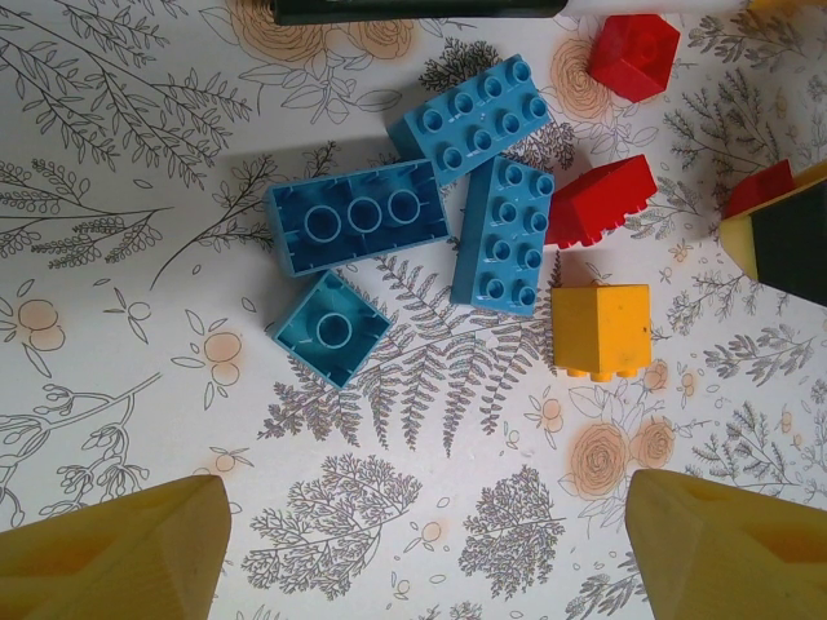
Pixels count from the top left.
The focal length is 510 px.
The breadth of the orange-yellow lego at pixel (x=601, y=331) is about 44 mm.
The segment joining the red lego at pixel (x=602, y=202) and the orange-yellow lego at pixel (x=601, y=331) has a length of 56 mm.
